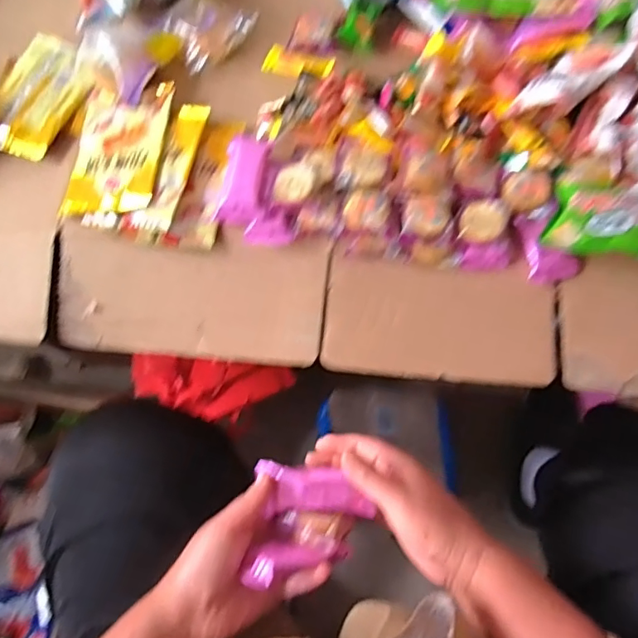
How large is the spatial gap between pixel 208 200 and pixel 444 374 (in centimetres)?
29.6

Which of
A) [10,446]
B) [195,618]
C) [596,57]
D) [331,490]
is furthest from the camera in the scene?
[10,446]

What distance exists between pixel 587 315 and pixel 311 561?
344 mm

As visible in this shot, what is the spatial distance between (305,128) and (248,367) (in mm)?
396

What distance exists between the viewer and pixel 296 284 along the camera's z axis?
500mm

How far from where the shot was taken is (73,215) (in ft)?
1.703

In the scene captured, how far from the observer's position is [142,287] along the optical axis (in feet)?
1.677

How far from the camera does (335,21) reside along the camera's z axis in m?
0.574

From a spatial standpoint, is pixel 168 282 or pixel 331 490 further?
pixel 168 282

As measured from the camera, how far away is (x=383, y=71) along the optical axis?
0.575 meters

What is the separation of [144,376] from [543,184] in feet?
2.057

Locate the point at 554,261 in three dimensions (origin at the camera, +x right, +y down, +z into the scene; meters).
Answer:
(0.227, -0.055, 0.480)

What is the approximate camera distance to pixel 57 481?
441 millimetres

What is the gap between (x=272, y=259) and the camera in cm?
50.3

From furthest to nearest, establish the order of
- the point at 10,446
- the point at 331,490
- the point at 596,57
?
1. the point at 10,446
2. the point at 596,57
3. the point at 331,490

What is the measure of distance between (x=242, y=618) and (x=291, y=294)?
282mm

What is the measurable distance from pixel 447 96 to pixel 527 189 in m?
0.148

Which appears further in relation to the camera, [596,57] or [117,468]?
[596,57]

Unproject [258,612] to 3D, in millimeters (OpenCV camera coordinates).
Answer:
(-48, 233, 395)

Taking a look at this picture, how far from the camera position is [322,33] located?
568 mm

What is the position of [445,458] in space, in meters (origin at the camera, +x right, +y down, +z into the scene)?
(0.187, 0.206, 0.738)

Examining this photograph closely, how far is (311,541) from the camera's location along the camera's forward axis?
405mm

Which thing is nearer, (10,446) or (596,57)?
(596,57)
